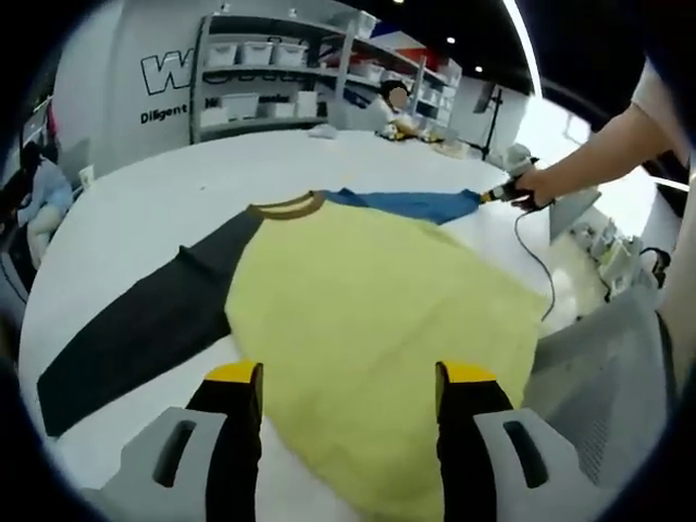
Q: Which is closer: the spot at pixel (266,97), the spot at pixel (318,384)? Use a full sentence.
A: The nearer to the camera, of the spot at pixel (266,97) and the spot at pixel (318,384), is the spot at pixel (318,384).
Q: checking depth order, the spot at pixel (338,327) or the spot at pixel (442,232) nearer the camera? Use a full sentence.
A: Between the spot at pixel (338,327) and the spot at pixel (442,232), the lens is nearest to the spot at pixel (338,327).
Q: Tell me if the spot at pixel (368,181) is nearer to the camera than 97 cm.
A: Yep
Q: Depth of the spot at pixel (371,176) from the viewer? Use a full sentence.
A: From the lens, the spot at pixel (371,176) is about 55.2 cm away.
